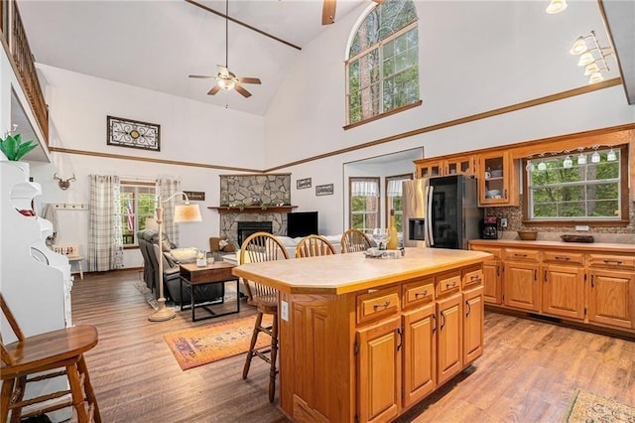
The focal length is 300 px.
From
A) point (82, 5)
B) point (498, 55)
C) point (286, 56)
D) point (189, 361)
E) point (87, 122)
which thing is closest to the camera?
point (189, 361)

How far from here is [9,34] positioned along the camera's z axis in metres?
2.61

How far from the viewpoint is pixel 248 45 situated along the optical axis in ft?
24.4

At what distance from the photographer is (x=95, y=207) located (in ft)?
22.8

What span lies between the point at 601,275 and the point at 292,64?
8.18m

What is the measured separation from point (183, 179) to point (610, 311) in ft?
28.9

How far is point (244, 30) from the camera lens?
7.06 metres

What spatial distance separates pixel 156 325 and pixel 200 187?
5.69 metres

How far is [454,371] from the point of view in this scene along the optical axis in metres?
2.11

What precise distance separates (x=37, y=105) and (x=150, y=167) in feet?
10.7

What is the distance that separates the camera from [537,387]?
7.09ft

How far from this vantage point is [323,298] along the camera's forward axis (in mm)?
1546

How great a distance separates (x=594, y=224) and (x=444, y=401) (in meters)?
3.15

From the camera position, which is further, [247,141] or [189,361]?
[247,141]

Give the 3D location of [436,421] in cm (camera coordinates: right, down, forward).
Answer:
(72, 128, 182)

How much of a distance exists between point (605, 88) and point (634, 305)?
240cm

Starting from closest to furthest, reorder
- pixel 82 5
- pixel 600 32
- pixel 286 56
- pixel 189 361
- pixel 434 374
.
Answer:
pixel 434 374
pixel 189 361
pixel 600 32
pixel 82 5
pixel 286 56

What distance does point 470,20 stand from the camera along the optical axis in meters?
4.62

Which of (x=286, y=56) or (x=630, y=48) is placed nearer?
(x=630, y=48)

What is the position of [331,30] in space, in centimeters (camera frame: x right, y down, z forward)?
(35, -438, 720)

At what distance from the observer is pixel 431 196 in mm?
4340

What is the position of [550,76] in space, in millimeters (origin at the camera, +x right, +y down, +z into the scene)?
(3015, -1742, 3855)

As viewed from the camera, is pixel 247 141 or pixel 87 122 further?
pixel 247 141
